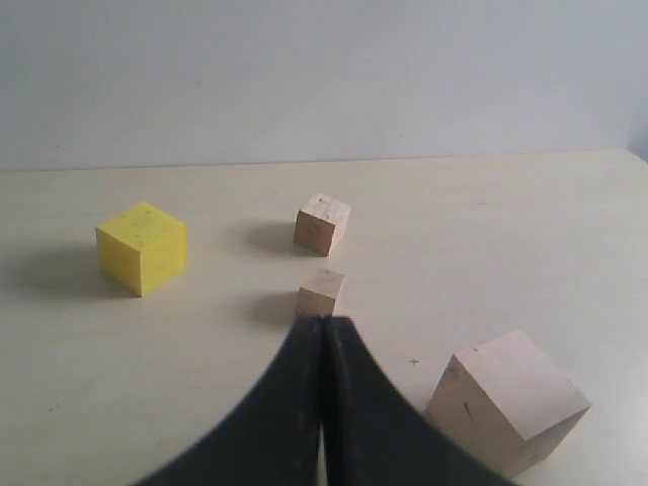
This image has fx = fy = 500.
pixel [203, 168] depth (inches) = 27.8
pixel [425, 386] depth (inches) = 18.5
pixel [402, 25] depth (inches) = 26.5
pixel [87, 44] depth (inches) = 22.1
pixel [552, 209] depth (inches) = 30.6
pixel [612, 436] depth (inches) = 18.2
